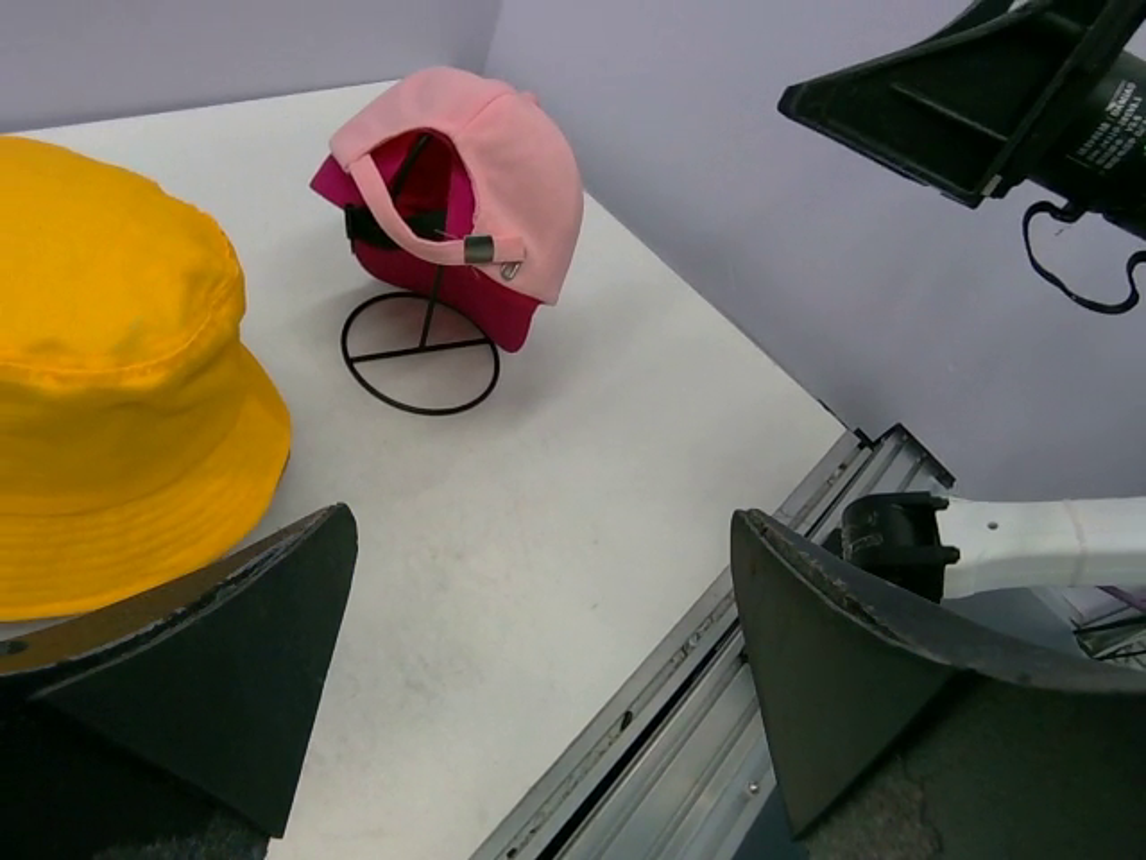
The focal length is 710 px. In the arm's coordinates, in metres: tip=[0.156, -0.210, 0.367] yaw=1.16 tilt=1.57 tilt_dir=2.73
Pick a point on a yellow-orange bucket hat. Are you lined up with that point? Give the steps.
Yellow-orange bucket hat: at (145, 429)
Going straight down, the gripper lands at: (337, 822)
Error right in the picture: about -0.131 m
Error up in the picture: about 0.115 m
Picture right, in the arm's axes = (cos(yaw), sin(yaw)) = (cos(1.16), sin(1.16)) = (0.399, 0.917)
Picture up, in the arm's axes = (-sin(yaw), cos(yaw)) = (-0.917, 0.399)
Move = error right * picture right + error up * picture up = -0.131 * (0.399, 0.917) + 0.115 * (-0.917, 0.399) = (-0.158, -0.074) m
Target = tip + move = (0.156, -0.210) + (-0.158, -0.074) = (-0.002, -0.284) m
Distance to move = sqrt((-0.158)^2 + (-0.074)^2) = 0.174 m
Lined up (within 0.02 m)? 0.174 >= 0.02, so no
